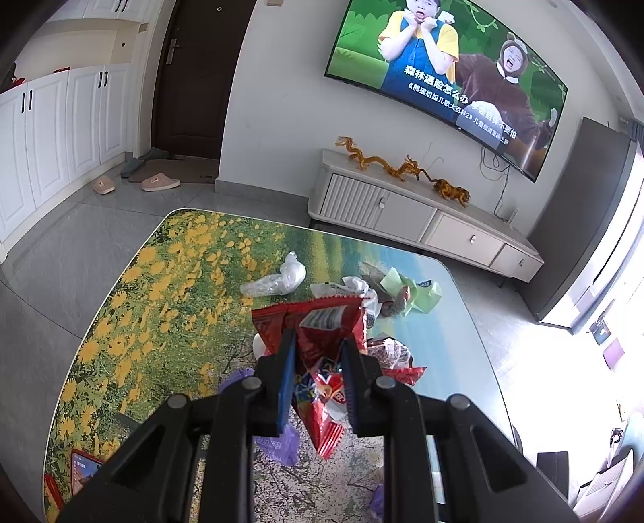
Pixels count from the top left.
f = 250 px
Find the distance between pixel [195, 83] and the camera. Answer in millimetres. approximately 1377 mm
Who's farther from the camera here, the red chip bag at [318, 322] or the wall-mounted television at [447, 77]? the wall-mounted television
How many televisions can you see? One television
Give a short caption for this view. Gripper over wrappers on a living room table
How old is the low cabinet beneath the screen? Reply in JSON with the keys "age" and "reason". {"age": null, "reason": "The photo doesn't show how old the cabinet is."}
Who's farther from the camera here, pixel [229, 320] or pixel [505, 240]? pixel [505, 240]
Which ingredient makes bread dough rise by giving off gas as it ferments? Yeast
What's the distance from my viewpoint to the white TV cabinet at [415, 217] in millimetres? approximately 1205 mm
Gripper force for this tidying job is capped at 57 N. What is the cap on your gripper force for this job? My gripper force is capped at 57 N.
